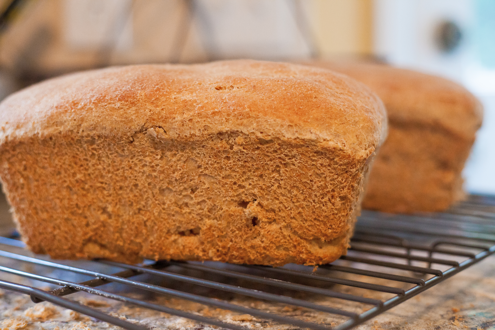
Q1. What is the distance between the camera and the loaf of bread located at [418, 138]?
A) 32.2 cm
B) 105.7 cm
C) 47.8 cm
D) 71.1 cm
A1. C

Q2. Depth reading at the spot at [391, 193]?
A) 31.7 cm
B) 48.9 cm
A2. B

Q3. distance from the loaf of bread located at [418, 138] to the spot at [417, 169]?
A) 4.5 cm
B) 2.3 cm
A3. B

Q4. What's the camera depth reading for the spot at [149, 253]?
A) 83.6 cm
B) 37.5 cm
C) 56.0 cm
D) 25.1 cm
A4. B

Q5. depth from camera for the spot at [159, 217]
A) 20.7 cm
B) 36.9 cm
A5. B

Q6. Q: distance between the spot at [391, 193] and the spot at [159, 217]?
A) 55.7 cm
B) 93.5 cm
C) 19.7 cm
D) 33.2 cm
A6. C

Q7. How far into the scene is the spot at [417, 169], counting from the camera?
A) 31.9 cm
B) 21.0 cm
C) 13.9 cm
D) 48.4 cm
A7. D

